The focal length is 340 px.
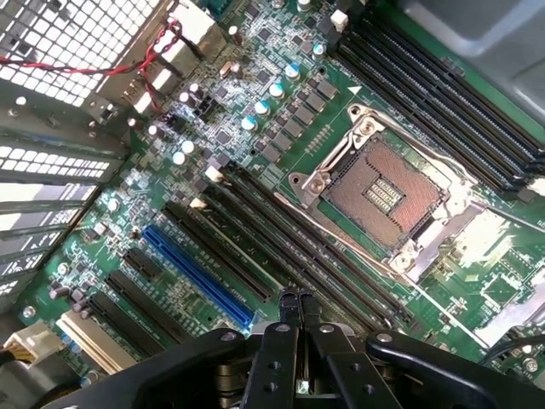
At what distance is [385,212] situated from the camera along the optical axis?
0.669 ft

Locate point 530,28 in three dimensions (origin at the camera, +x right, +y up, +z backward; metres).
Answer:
(0.119, 0.083, -0.153)

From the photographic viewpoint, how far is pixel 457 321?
0.202m

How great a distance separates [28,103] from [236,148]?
0.110 metres

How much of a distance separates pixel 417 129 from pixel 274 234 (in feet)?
0.356

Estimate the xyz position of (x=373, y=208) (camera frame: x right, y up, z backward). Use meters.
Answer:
(0.062, 0.000, -0.205)

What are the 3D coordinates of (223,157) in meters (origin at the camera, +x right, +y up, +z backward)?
(-0.028, 0.030, -0.197)

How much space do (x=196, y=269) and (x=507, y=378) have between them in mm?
167

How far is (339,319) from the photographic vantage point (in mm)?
207

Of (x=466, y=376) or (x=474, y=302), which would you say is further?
(x=474, y=302)

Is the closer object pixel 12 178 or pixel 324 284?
pixel 12 178

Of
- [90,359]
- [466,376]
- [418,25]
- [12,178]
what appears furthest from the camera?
[90,359]

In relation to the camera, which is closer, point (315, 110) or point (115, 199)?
point (315, 110)

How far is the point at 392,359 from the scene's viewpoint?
0.097 metres

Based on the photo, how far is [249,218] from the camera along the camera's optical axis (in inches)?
8.33

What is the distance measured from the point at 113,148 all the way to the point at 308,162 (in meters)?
0.123

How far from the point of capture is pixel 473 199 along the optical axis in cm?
18.9

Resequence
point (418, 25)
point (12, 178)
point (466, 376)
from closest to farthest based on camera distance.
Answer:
point (466, 376) → point (12, 178) → point (418, 25)

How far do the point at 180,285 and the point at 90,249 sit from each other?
68 millimetres

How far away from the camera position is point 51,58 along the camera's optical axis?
0.150 meters

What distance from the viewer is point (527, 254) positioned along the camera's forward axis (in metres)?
0.198

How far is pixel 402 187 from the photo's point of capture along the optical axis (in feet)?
0.665

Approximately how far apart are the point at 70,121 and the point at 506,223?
259 mm
